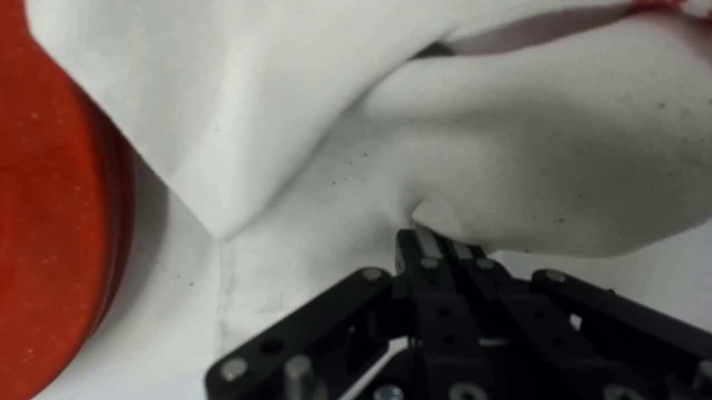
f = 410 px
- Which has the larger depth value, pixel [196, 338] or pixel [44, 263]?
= pixel [196, 338]
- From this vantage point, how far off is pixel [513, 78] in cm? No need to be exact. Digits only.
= 12
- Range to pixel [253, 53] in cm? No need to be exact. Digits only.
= 13
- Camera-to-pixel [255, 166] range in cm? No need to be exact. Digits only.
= 14
